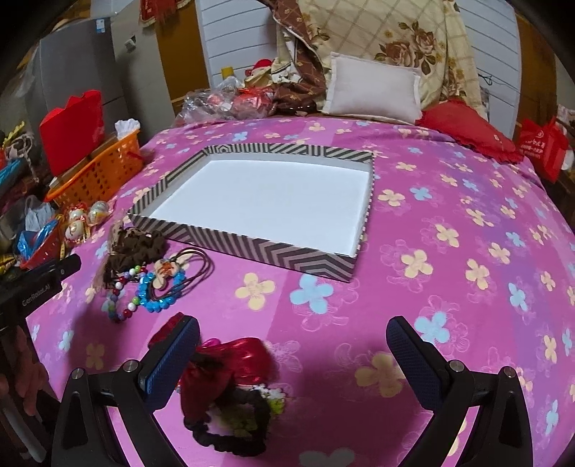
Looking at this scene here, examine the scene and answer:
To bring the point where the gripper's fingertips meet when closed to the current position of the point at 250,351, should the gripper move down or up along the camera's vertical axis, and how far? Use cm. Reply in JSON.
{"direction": "down", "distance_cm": 2.9}

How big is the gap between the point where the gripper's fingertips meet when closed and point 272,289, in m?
0.078

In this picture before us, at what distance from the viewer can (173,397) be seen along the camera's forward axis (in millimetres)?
138

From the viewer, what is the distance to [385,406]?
12.3 cm

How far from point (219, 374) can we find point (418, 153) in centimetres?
52.2

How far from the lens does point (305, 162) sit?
36.0 cm

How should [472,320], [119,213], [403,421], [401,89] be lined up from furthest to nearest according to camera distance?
[401,89], [119,213], [472,320], [403,421]

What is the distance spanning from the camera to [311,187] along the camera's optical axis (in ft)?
1.014

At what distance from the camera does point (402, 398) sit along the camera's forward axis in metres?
0.124

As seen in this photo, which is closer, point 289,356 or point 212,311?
point 289,356

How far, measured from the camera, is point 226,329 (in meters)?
0.180

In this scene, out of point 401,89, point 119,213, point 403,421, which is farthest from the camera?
point 401,89

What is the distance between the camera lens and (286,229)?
0.255 m

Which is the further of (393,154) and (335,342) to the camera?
(393,154)

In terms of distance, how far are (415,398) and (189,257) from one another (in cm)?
26.8

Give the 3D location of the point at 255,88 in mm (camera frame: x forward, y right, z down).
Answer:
(806, -154, -775)

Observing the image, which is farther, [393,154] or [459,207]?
[393,154]

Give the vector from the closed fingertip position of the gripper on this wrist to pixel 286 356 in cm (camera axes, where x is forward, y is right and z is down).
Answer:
(3.1, -0.3, 4.3)

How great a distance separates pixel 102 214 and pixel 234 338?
15.64 inches

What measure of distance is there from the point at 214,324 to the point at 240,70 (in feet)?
4.201

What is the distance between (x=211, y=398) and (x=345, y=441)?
9.6cm

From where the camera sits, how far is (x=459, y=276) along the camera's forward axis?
0.611 feet

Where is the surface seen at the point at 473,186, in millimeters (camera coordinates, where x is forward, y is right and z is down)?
(300, 353, -131)

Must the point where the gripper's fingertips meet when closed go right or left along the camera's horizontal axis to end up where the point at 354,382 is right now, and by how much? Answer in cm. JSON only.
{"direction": "right", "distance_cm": 4.7}

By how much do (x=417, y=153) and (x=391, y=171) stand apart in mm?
145

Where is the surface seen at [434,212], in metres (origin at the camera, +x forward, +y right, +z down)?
(0.256, 0.202, -0.060)

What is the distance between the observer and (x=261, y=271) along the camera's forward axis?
0.719ft
